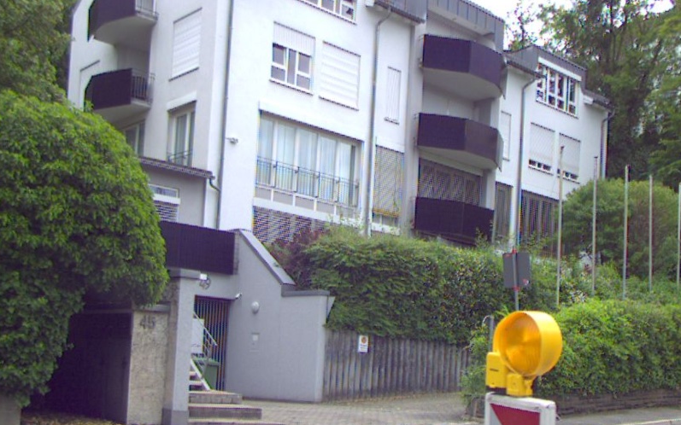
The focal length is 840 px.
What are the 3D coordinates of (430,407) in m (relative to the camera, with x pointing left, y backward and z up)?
(-1.74, -16.21, -3.65)

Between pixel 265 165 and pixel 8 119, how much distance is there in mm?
17685

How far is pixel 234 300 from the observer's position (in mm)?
22940

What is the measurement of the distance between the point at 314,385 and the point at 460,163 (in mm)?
15156

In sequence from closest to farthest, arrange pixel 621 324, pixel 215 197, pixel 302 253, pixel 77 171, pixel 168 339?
pixel 77 171, pixel 168 339, pixel 621 324, pixel 302 253, pixel 215 197

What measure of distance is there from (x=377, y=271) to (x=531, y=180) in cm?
1687

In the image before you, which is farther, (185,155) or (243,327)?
(185,155)

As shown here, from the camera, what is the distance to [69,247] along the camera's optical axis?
983 cm

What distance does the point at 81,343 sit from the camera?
12.7 metres

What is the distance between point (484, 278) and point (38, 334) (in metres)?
14.9

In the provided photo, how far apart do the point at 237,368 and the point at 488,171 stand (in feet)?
50.7

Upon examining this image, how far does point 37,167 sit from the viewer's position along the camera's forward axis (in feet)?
31.2

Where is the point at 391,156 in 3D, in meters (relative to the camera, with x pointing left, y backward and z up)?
(-1.77, -30.56, 1.85)

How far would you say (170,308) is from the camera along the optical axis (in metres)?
12.0

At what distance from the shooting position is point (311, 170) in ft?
92.8

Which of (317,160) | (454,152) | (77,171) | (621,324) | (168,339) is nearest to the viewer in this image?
(77,171)

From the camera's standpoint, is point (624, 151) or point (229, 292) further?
point (624, 151)

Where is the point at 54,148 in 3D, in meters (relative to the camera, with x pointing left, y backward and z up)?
(3.28, -9.60, 0.69)

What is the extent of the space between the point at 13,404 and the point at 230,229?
523 inches

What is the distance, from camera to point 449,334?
21980 millimetres

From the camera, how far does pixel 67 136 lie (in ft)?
31.8

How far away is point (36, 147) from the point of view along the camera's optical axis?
31.4ft
